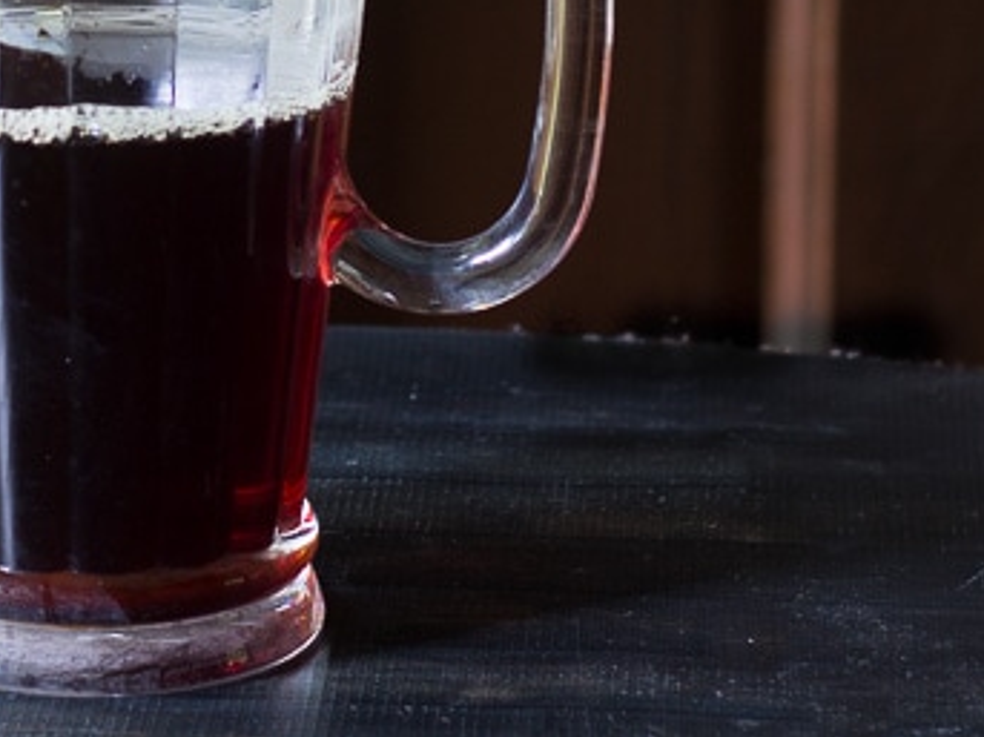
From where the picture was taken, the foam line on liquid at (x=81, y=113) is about 32.5 in away.
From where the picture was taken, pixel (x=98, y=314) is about 32.8 in away.
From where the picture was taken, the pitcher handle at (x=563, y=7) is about 34.7 in away.
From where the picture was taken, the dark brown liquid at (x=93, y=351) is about 32.8 in away.
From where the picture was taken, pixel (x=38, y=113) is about 32.5 in away.
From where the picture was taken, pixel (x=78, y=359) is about 32.8 in away.
